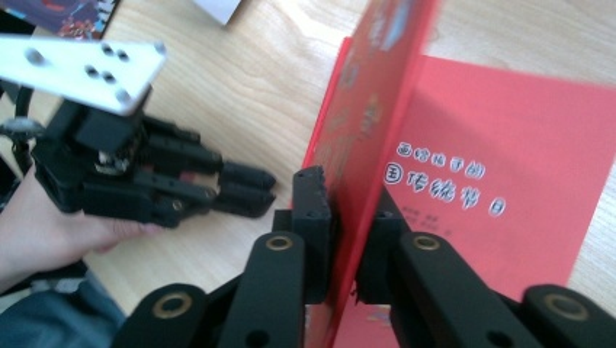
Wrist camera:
Question: How far is pixel (150,276) from me, looking through this camera? A rough figure will do.
Answer: 29 cm

Question: is pixel (140,181) behind pixel (205,73) depth-wise
Answer: Nope

Question: How far is pixel (44,74) to pixel (198,123)? A rough figure will do.
Answer: 15 cm

Question: Answer this for the image: pixel (346,263) closer to the camera than pixel (44,74)?
Answer: Yep

Question: If I'm looking through this camera, how far away is pixel (365,289)? A rough figure will do.
Answer: 8 cm

Question: Range to pixel (198,123)? A rough figure will do.
Answer: 29 cm

Question: How far would I have to move to get from pixel (150,276) to pixel (205,73) in a straight line? A rough figure will do.
Answer: 20 cm

Question: Taking depth into account, what's the distance between pixel (365,289) and pixel (140,181)? A rough figure will do.
Answer: 15 cm

